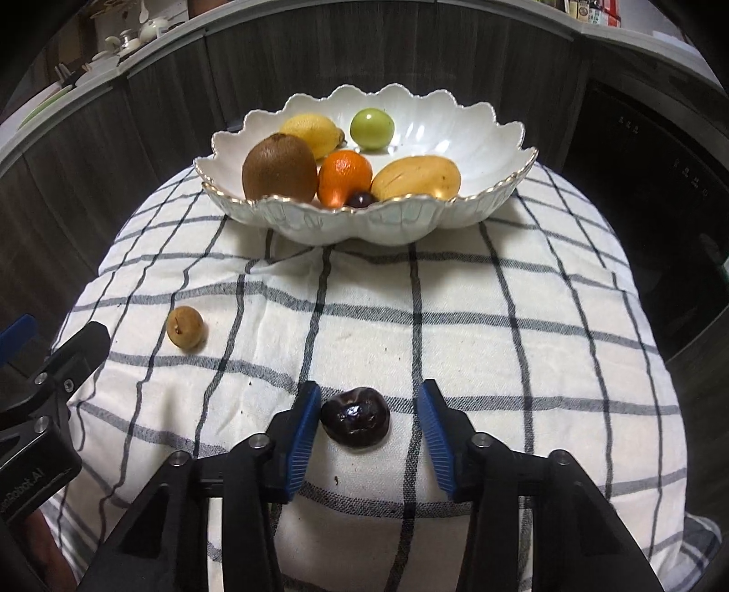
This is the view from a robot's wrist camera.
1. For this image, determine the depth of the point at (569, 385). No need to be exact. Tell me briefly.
Looks like 13 centimeters.
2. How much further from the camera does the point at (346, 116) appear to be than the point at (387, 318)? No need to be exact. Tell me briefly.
The gap is 12 centimeters.
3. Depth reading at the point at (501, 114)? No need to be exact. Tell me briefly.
Close to 54 centimeters.
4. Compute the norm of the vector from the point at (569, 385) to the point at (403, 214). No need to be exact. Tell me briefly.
14 centimeters
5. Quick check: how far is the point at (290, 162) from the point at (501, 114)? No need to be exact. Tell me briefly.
My estimate is 69 centimeters.
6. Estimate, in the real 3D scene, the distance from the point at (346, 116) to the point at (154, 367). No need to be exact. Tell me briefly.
roughly 33 centimeters
